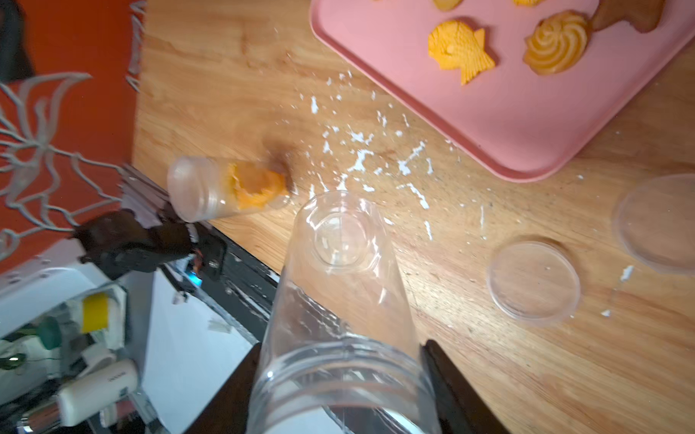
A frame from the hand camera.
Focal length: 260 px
Q: Tell me how far into the scene the spot at pixel 386,184 sits, measured from the camera. (Unit: cm) Roughly is fine. Spell it out.
A: twenty-nine centimetres
Q: How far away from the viewer does the spot at pixel 83,83 sit in cm? Roughly is fine. Spell it out.
A: fifty-one centimetres
Q: Is the spot at pixel 155,40 farther from the camera than the spot at pixel 448,143, or is it the other way around?
A: the spot at pixel 155,40
